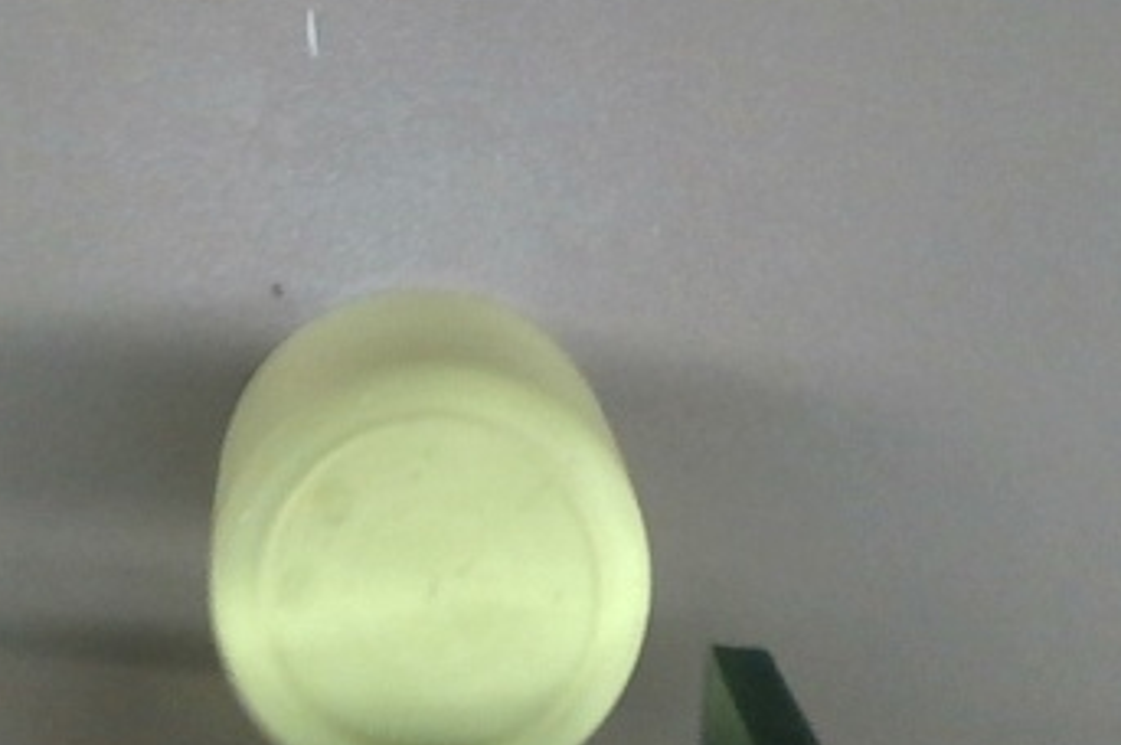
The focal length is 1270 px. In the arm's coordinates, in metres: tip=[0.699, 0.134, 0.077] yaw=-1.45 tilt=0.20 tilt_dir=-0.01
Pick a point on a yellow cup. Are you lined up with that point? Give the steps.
Yellow cup: pixel (426, 550)
Where the gripper would land: (343, 677)
Error right in the image ≈ 0.011 m
Error up in the image ≈ 0.018 m
Image right, in the arm's axes = (cos(yaw), sin(yaw)) = (cos(-1.45), sin(-1.45)) = (0.121, -0.993)
Image up, in the arm's axes = (-sin(yaw), cos(yaw)) = (0.993, 0.121)
Move = error right · image right + error up · image up = 0.011 · (0.121, -0.993) + 0.018 · (0.993, 0.121) = (0.019, -0.009) m
New position = tip + move = (0.699, 0.134) + (0.019, -0.009) = (0.718, 0.125) m
Length of the move = √(0.019² + (-0.009)²) = 0.021 m
Lined up (within 0.02 m)? 0.021 ≥ 0.02, so no
